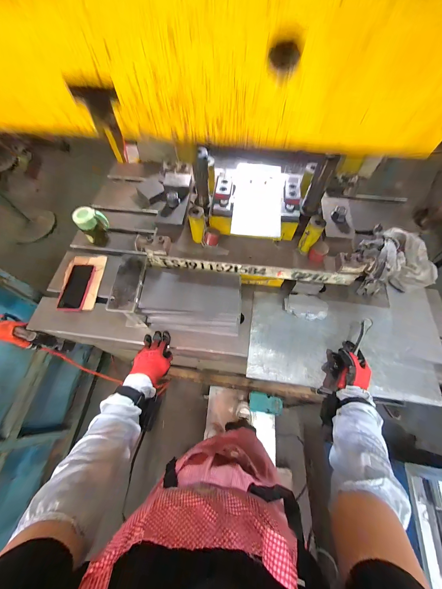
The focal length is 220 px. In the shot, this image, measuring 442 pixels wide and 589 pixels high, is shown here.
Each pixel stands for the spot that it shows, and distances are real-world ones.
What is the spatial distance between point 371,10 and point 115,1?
0.502 feet

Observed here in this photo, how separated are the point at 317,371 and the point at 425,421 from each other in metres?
1.635

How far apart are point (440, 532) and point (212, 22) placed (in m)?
1.742

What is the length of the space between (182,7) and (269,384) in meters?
1.437

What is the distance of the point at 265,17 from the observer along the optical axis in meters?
0.132

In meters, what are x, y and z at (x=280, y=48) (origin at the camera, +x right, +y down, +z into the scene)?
(0.039, -0.163, 0.143)

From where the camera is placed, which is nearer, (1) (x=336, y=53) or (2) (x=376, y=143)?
(1) (x=336, y=53)

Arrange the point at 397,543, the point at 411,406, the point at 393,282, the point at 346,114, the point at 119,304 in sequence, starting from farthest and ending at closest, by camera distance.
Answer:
the point at 411,406, the point at 393,282, the point at 119,304, the point at 397,543, the point at 346,114

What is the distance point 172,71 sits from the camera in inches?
6.30

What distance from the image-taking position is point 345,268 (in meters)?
0.557

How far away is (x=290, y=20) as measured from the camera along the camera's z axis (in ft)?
0.433

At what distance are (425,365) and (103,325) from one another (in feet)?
3.290

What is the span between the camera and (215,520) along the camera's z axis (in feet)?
0.733

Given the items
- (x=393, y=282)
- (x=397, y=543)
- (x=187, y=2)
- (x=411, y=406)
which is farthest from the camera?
(x=411, y=406)

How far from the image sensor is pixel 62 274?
0.723m

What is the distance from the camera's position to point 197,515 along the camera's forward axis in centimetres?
22.8

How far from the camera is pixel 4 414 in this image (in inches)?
35.24

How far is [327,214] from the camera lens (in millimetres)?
628

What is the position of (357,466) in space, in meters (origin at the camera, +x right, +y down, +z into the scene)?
(0.209, 0.263, 0.331)

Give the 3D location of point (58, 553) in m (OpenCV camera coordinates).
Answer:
(-0.175, 0.280, 0.234)

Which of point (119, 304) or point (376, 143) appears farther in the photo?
point (119, 304)

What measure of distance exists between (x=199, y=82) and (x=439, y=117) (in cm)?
18.3

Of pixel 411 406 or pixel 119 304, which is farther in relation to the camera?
pixel 411 406
